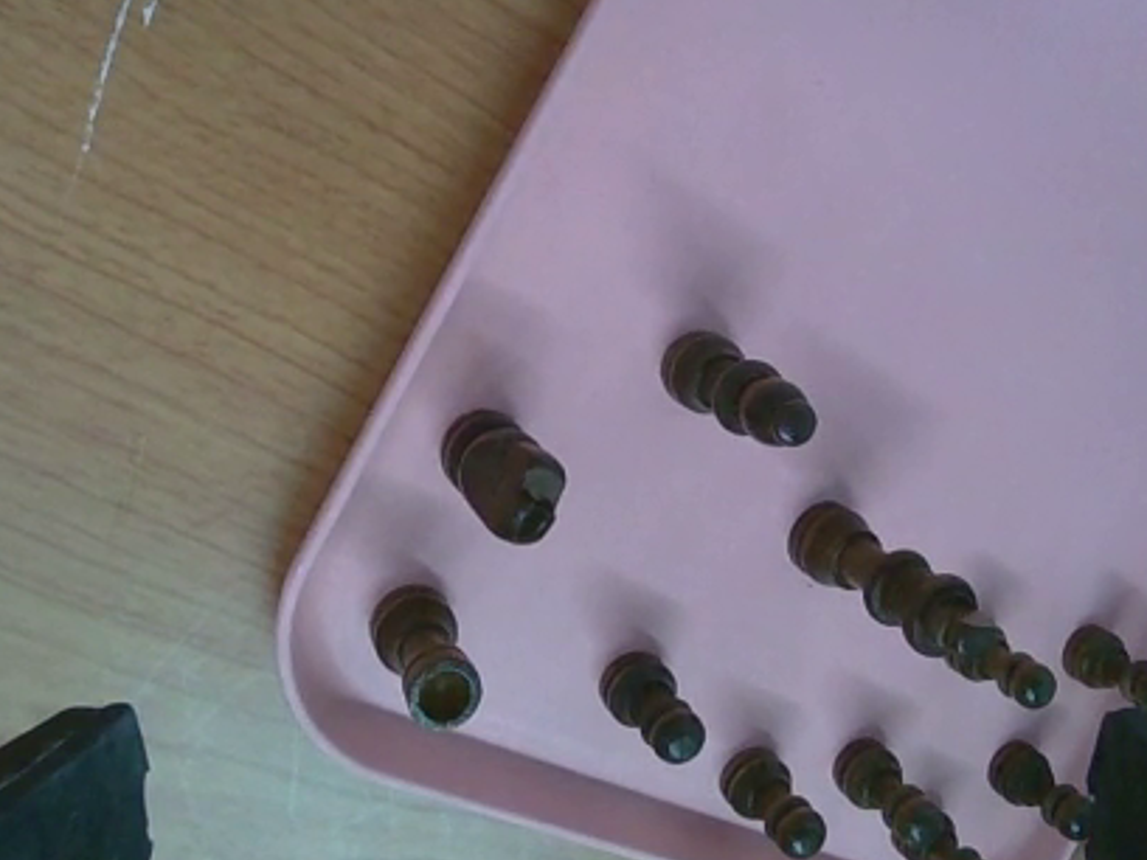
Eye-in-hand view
<question>The dark pawn at <754, 403>: how wide, in cm?</question>
<answer>The dark pawn at <754, 403> is roughly 1.3 cm across.</answer>
<question>How far into the scene is the pink tray, counting from the camera, in cm?</question>
<answer>Measured from the camera, the pink tray is 24.5 cm away.</answer>
<question>What's the 3D distance the pink tray at <1030, 63> to the dark pawn at <754, 403>, in cm?</question>
<answer>A straight line from the pink tray at <1030, 63> to the dark pawn at <754, 403> would be 11.2 cm long.</answer>
